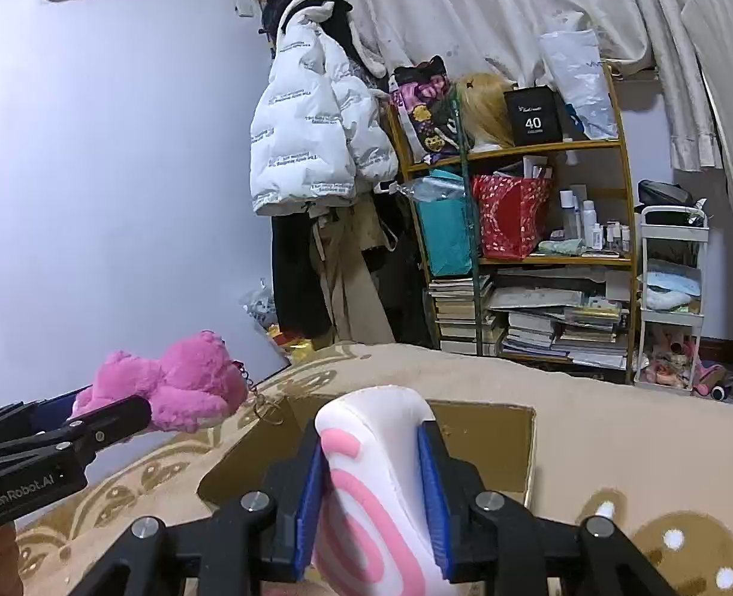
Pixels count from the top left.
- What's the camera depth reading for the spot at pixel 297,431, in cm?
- 36.6cm
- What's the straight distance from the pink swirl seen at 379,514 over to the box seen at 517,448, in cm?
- 23.2cm
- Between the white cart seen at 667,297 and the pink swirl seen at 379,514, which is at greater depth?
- the white cart
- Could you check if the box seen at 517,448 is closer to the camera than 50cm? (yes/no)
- yes
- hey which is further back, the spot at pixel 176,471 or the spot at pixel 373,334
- the spot at pixel 373,334
